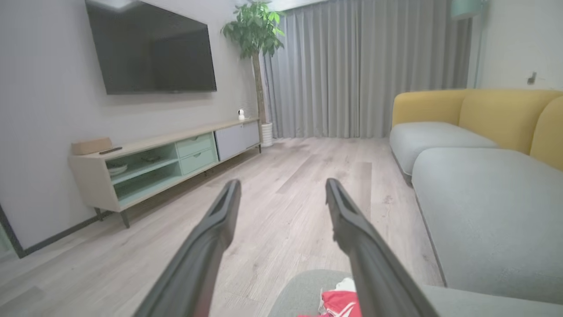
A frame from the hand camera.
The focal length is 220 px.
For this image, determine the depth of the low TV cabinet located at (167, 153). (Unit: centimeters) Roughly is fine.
approximately 180 cm
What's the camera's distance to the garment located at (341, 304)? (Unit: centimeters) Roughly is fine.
approximately 34 cm
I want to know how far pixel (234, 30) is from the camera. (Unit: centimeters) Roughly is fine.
approximately 278 cm
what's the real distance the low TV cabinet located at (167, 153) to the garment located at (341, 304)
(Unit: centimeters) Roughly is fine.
approximately 184 cm
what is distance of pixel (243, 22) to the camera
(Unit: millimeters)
approximately 2757 mm
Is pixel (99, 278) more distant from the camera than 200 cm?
nope
